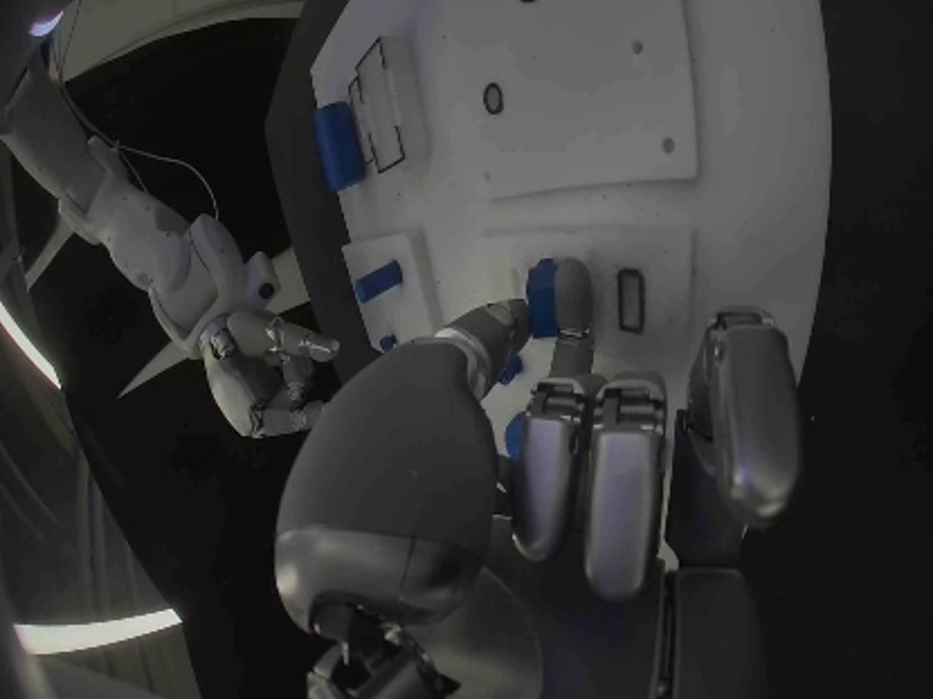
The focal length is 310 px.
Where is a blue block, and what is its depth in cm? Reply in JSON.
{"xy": [336, 135], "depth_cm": 20.9}
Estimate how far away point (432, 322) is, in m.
0.23
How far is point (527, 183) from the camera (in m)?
0.14
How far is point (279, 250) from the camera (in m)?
1.23
